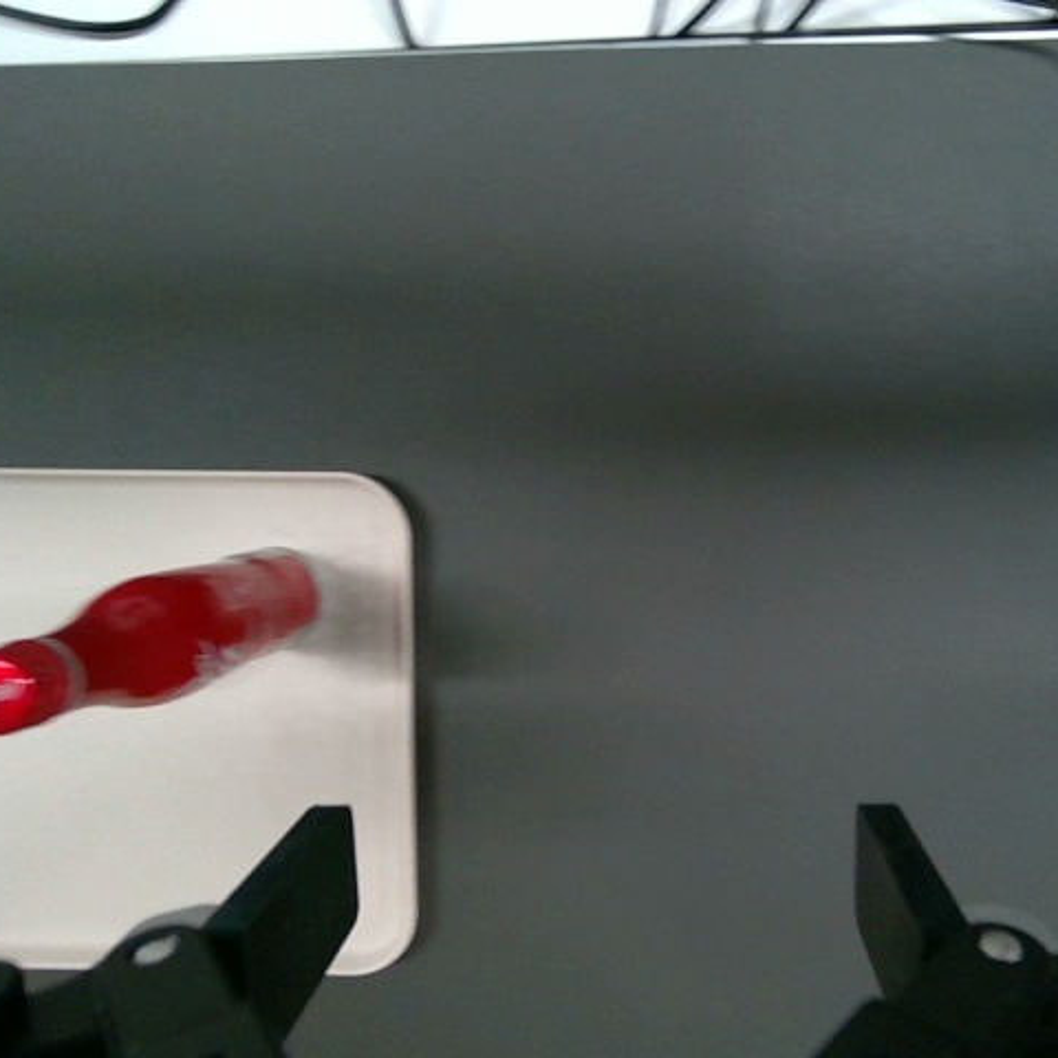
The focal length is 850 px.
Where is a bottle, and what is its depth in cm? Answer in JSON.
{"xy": [162, 633], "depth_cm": 31.5}
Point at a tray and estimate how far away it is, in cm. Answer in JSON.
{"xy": [98, 821], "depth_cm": 44.5}
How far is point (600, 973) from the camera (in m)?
0.45
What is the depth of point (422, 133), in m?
0.42
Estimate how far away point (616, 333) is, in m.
0.42
